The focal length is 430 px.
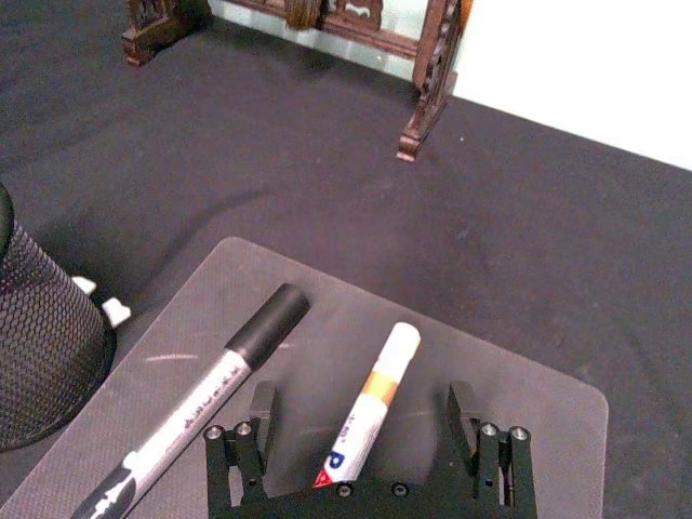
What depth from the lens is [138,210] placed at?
10.58 inches

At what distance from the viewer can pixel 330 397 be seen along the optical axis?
0.205m

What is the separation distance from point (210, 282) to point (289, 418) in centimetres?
8.9

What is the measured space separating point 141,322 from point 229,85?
0.220 meters

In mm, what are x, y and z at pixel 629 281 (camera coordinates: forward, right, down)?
(254, 172, 13)

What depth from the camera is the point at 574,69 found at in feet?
0.991

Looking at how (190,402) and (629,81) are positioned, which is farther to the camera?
(629,81)

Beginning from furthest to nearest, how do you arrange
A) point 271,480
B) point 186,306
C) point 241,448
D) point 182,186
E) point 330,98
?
point 330,98 > point 182,186 > point 186,306 > point 271,480 > point 241,448

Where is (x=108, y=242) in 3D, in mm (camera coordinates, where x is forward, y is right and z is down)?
(253, -140, -10)

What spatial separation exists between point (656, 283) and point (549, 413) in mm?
117

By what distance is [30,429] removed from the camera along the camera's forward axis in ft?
0.591

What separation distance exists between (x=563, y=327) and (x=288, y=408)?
6.10 inches

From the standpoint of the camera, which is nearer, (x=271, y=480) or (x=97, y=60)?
(x=271, y=480)

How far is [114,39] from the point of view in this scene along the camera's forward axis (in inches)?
15.04

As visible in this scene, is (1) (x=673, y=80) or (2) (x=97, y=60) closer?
(1) (x=673, y=80)

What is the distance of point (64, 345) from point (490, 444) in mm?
169

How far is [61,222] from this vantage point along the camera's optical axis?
0.853 feet

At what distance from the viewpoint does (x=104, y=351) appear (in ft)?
0.673

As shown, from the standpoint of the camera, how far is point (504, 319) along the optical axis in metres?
0.235

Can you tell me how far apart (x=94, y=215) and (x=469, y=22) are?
295 millimetres

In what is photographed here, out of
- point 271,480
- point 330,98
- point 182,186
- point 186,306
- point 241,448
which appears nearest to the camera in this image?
point 241,448

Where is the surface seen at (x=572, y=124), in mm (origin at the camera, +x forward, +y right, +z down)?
(330, 179, -105)

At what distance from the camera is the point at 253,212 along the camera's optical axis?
27.2 centimetres
